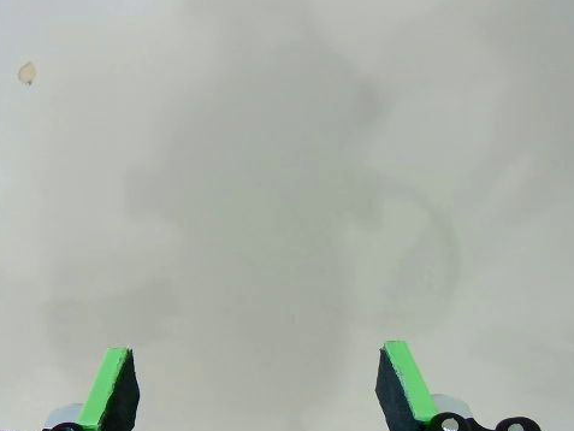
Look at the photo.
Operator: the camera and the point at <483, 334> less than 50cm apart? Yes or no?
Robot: yes
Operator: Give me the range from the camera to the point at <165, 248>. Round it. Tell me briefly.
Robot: 27cm or so.
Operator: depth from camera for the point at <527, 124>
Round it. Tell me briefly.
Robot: The point at <527, 124> sits about 26cm away.
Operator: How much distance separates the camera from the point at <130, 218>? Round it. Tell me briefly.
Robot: 27cm, roughly.
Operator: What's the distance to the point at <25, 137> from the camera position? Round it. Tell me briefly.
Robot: The depth is 28cm.
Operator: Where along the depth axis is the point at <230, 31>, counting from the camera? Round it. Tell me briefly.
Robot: Somewhere near 27cm.
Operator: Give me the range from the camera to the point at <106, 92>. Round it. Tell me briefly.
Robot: Approximately 28cm.
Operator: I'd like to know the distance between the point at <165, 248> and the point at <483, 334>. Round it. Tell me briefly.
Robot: Estimated: 22cm.
